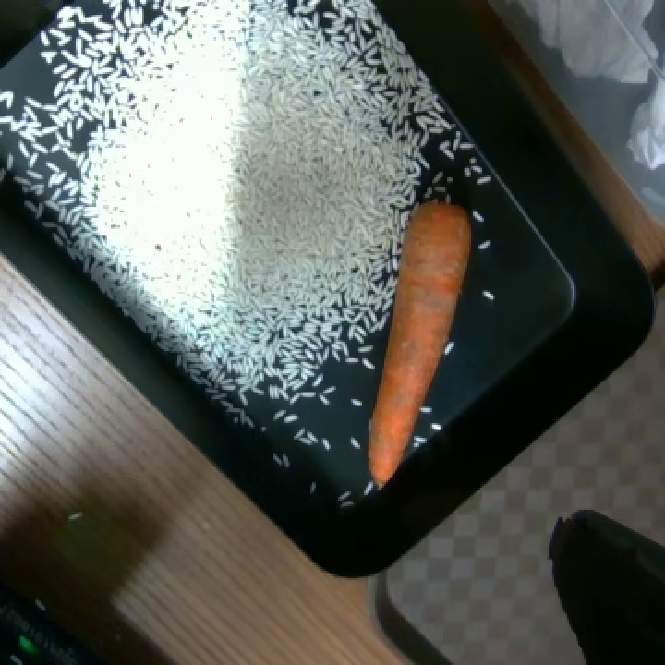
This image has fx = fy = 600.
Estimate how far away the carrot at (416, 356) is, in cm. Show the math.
True size ≈ 12.0 cm
Endpoints: (396, 467), (445, 206)
Apparent size = sqrt((445 - 396)^2 + (467 - 206)^2) = 266 px
Distance = focal length * true size / apparent size = 600 * 12.0 / 266 = 27.1 cm
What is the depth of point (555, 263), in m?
0.284
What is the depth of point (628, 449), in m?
0.310
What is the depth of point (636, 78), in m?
0.219
